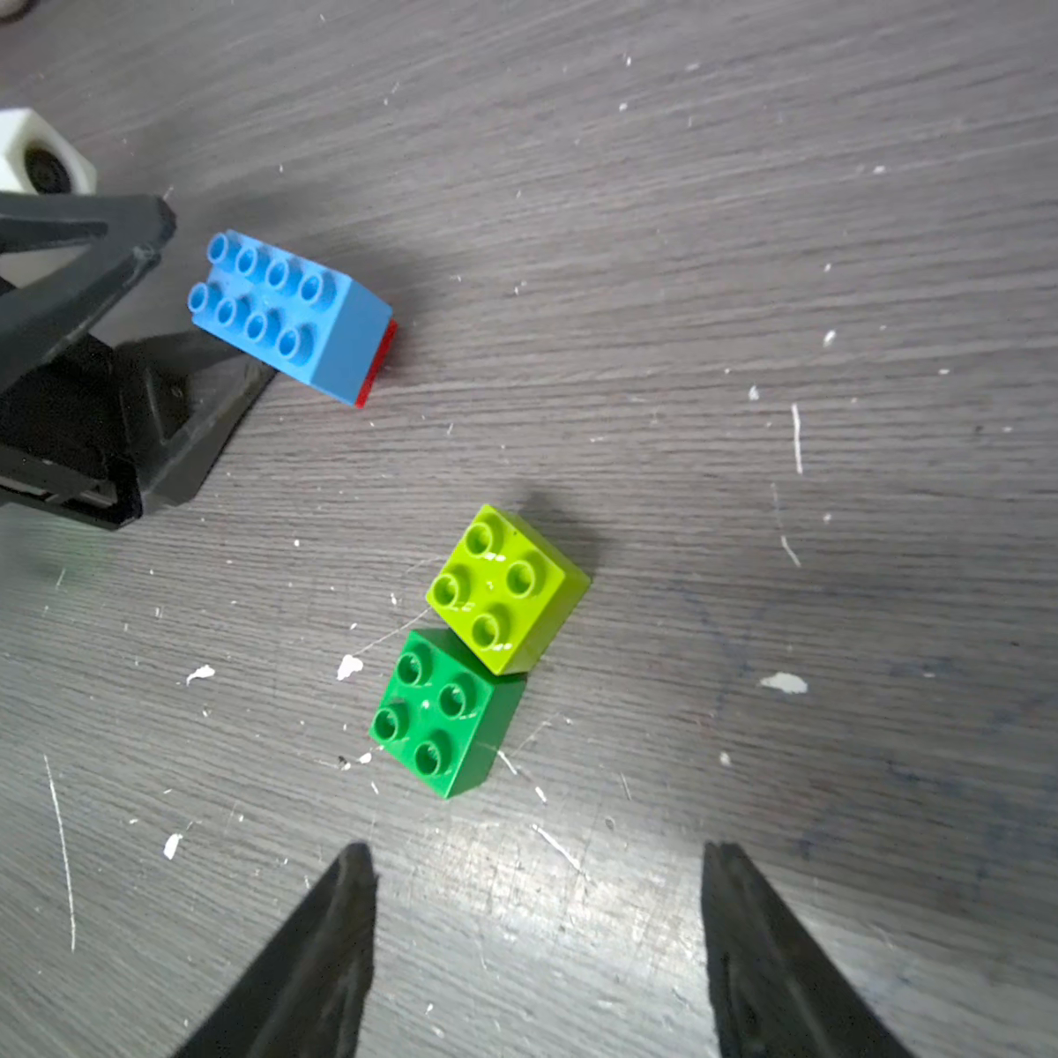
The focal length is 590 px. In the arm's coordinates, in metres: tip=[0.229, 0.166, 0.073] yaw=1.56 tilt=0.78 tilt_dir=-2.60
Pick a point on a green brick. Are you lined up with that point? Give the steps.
Green brick: at (446, 713)
Spot straight below the gripper: (677, 791)
Error right in the picture ≈ -0.054 m
Error up in the picture ≈ 0.016 m
Picture right, in the arm's axes = (cos(yaw), sin(yaw)) = (cos(1.56), sin(1.56)) = (0.011, 1.000)
Picture up, in the arm's axes = (-sin(yaw), cos(yaw)) = (-1.000, 0.011)
Move = error right · picture right + error up · picture up = -0.054 · (0.011, 1.000) + 0.016 · (-1.000, 0.011) = (-0.017, -0.054) m
New position = tip + move = (0.229, 0.166) + (-0.017, -0.054) = (0.212, 0.112) m
Length of the move = √((-0.017)² + (-0.054)²) = 0.057 m
Lined up (within 0.02 m)? 0.057 ≥ 0.02, so no
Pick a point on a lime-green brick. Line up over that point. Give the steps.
Lime-green brick: at (502, 587)
Spot straight below the gripper: (677, 791)
Error right in the picture ≈ -0.040 m
Error up in the picture ≈ 0.048 m
Picture right, in the arm's axes = (cos(yaw), sin(yaw)) = (cos(1.56), sin(1.56)) = (0.011, 1.000)
Picture up, in the arm's axes = (-sin(yaw), cos(yaw)) = (-1.000, 0.011)
Move = error right · picture right + error up · picture up = -0.040 · (0.011, 1.000) + 0.048 · (-1.000, 0.011) = (-0.048, -0.039) m
New position = tip + move = (0.229, 0.166) + (-0.048, -0.039) = (0.181, 0.127) m
Length of the move = √((-0.048)² + (-0.039)²) = 0.062 m
Lined up before moving (within 0.02 m)? 0.062 ≥ 0.02, so no
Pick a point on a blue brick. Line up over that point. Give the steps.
Blue brick: at (286, 309)
Spot straight below the gripper: (677, 791)
Error right in the picture ≈ -0.106 m
Error up in the picture ≈ 0.127 m
Picture right, in the arm's axes = (cos(yaw), sin(yaw)) = (cos(1.56), sin(1.56)) = (0.011, 1.000)
Picture up, in the arm's axes = (-sin(yaw), cos(yaw)) = (-1.000, 0.011)
Move = error right · picture right + error up · picture up = -0.106 · (0.011, 1.000) + 0.127 · (-1.000, 0.011) = (-0.128, -0.105) m
New position = tip + move = (0.229, 0.166) + (-0.128, -0.105) = (0.101, 0.061) m
Length of the move = √((-0.128)² + (-0.105)²) = 0.166 m
Lined up before moving (within 0.02 m)? 0.166 ≥ 0.02, so no
